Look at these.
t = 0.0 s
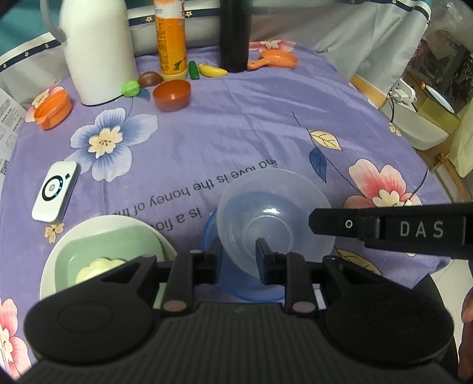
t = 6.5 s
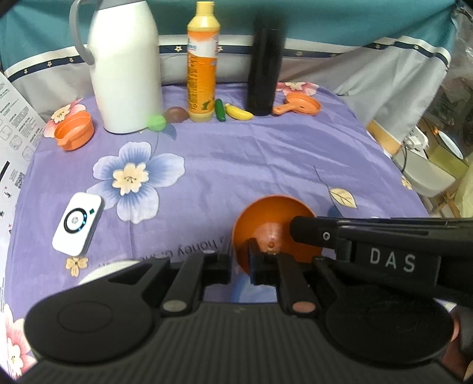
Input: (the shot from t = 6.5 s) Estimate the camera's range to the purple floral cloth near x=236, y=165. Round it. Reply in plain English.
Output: Estimated at 14 in.
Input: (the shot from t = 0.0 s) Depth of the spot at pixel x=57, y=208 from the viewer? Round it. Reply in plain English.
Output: I'd estimate 8 in.
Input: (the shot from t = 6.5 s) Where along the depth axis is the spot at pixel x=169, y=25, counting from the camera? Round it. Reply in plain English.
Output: Somewhere near 14 in.
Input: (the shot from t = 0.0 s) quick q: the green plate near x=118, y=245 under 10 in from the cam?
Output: Yep
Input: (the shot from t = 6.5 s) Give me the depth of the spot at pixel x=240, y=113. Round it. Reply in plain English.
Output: Approximately 17 in.
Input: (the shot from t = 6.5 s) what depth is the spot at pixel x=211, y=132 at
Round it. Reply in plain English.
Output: The spot at pixel x=211, y=132 sits about 16 in away.
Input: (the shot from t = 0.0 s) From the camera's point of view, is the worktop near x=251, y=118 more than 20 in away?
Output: Nope
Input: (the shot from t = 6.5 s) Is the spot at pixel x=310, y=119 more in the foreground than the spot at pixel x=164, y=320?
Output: Nope
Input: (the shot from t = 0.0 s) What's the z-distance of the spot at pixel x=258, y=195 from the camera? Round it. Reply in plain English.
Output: That's 7 in.
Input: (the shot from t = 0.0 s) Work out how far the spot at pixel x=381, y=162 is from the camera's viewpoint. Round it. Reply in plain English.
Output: Somewhere near 12 in.
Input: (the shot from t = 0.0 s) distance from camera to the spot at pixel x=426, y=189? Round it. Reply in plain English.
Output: Its depth is about 12 in.
